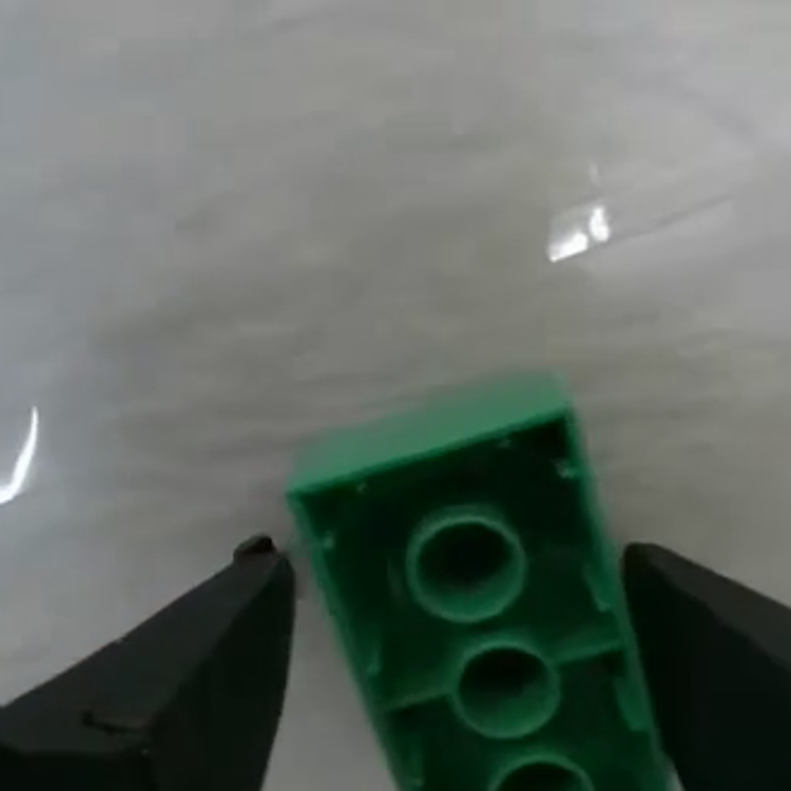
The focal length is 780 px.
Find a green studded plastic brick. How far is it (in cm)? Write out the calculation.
Location: (443, 496)
Edges: (361, 688), (624, 612)
Span in the image = sqrt((624 - 361)^2 + (688 - 612)^2) = 274 px
Physical span: about 3.0 cm
Depth = focal length * physical span / span in the image = 780 * 3.0 / 274 = 8.5 cm
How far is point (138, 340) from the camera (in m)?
0.099
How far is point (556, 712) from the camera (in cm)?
8.8
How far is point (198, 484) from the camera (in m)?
0.104
